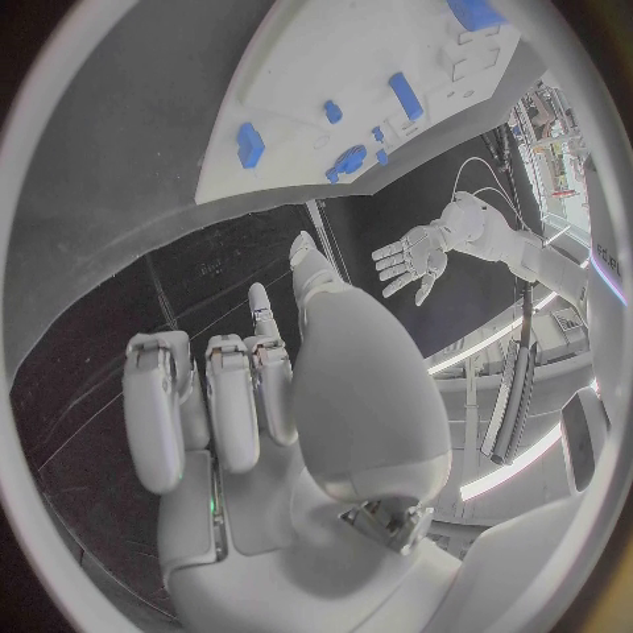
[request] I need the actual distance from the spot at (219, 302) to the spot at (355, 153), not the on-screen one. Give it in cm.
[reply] 63 centimeters.
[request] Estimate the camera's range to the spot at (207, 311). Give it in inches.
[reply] 25 inches.
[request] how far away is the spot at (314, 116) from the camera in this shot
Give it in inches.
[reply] 5 inches.
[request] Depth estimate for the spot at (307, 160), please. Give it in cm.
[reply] 22 centimeters.
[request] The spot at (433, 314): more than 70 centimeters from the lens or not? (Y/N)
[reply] Y.
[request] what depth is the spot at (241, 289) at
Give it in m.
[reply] 0.72 meters.
